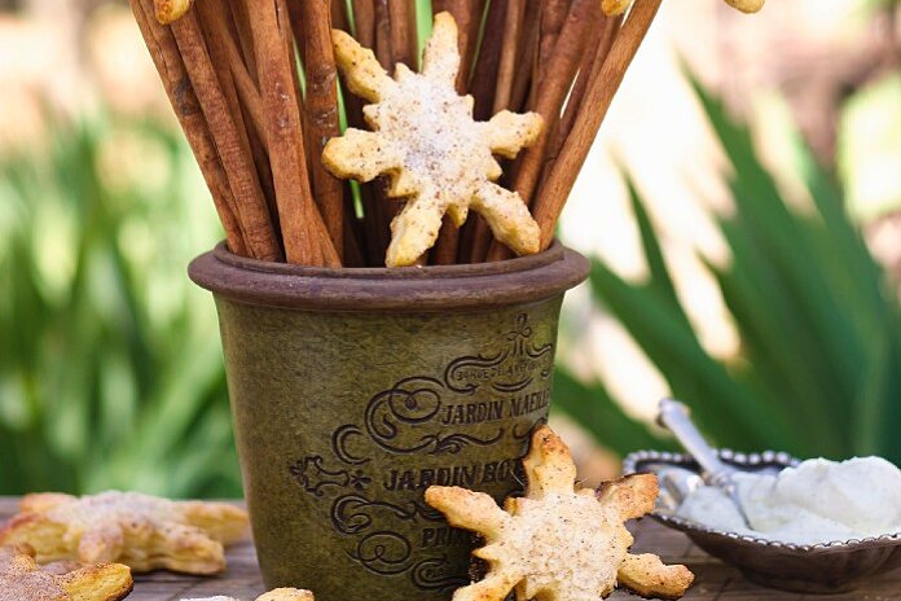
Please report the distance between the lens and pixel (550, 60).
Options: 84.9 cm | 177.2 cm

84.9 cm

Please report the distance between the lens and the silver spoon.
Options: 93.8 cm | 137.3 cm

93.8 cm

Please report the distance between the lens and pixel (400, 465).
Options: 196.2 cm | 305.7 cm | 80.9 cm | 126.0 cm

80.9 cm

